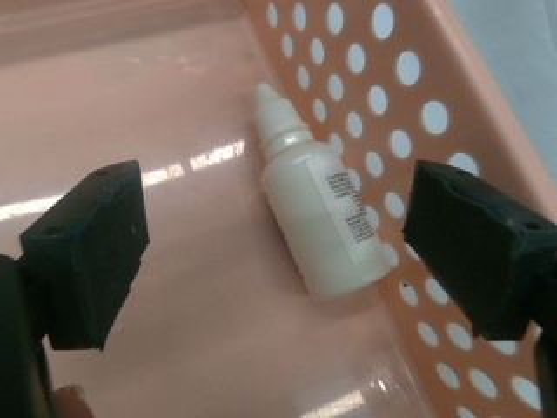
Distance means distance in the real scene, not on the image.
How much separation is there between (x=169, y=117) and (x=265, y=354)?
10.1cm

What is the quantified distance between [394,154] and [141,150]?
0.095 meters

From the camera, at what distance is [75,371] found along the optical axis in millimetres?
124

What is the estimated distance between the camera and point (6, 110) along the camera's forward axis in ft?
0.456

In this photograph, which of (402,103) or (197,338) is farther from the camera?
(197,338)

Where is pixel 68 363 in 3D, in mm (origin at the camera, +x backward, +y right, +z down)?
(-124, -71, 52)

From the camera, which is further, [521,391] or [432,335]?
[432,335]

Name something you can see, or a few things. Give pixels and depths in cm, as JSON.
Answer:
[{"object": "white dropper bottle", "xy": [322, 220], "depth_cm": 12.6}]

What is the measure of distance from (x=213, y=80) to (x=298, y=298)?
98mm

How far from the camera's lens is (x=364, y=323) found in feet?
0.494

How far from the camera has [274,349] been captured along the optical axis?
140mm

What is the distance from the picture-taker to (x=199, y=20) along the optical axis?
0.544ft

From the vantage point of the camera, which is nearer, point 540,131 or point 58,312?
point 58,312

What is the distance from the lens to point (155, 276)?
0.137 meters

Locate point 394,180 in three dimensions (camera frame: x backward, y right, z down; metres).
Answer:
(-0.121, 0.036, -0.009)

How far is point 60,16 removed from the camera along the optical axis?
15.1cm

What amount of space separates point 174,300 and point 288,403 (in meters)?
0.056

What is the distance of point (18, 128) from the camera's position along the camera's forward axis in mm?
138
